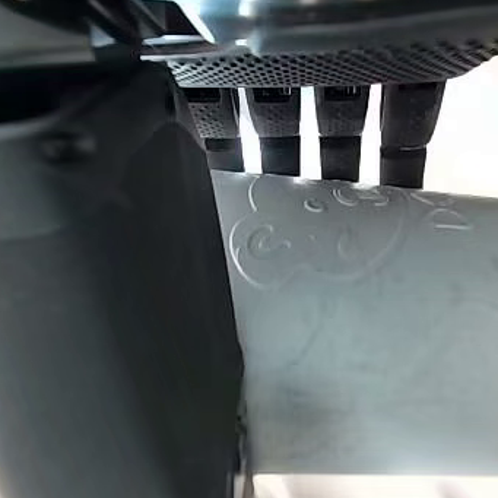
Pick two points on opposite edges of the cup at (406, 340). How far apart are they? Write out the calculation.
Actual size ≈ 6.3 cm
Edge pixels: (405, 474), (409, 189)
Size in pixels = sqrt((409 - 405)^2 + (474 - 189)^2) = 285 px
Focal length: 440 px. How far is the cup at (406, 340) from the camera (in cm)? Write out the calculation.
Depth = focal length * actual size / size in pixels = 440 * 6.3 / 285 = 9.7 cm
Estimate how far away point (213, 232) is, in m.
0.067
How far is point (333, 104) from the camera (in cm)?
13.7
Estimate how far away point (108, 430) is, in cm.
5.4
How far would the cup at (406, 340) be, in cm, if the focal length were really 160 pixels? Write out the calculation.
Depth = focal length * actual size / size in pixels = 160 * 6.3 / 285 = 3.5 cm
